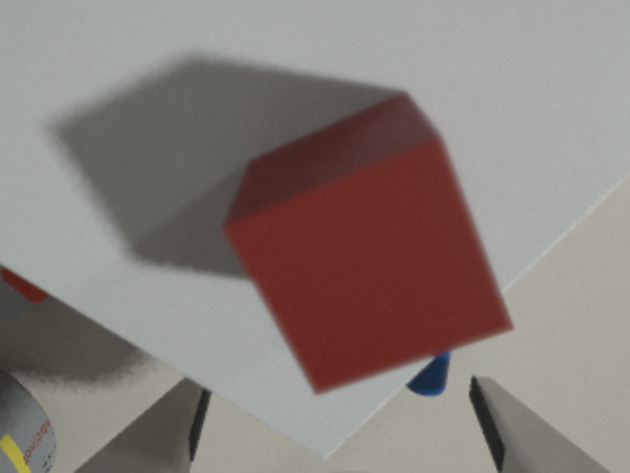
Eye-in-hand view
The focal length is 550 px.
With respect to the gripper, is the box at (225, 14) located on the left or on the right? Answer in a sentence. -> With the gripper as reference, the box at (225, 14) sits to the left.
With respect to the gripper, is the spot at pixel (262, 458) located on the left or on the right? Answer in a sentence. -> With the gripper as reference, the spot at pixel (262, 458) sits to the left.
In gripper-forward terms, how far away is the spot at pixel (262, 458) from the tips in centimeters? Answer in a sentence. -> The approach-axis offset between the TCP and the spot at pixel (262, 458) is 2 cm.
how far is the cube at (365, 247) away from the gripper tips
Answer in centimeters. Answer in a sentence. -> The gap between the jaw tips and the cube at (365, 247) is about 13 cm.
